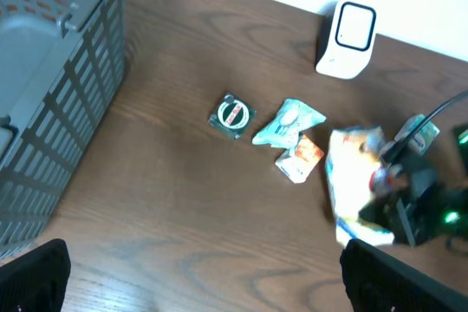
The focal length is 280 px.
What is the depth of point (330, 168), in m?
0.48
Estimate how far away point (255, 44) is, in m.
0.57
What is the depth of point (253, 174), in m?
0.50
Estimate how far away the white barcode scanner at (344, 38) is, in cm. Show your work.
Real size: about 9.9 cm
Endpoints: (320, 33), (373, 44)
Size in pixels = sqrt((373 - 320)^2 + (44 - 33)^2) = 54 px
Depth = focal length * real size / size in pixels = 280 * 9.9 / 54 = 51.3 cm
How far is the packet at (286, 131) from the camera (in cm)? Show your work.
Real size: about 9.9 cm
Endpoints: (274, 146), (308, 105)
Size in pixels = sqrt((308 - 274)^2 + (146 - 105)^2) = 53 px
Depth = focal length * real size / size in pixels = 280 * 9.9 / 53 = 52.3 cm
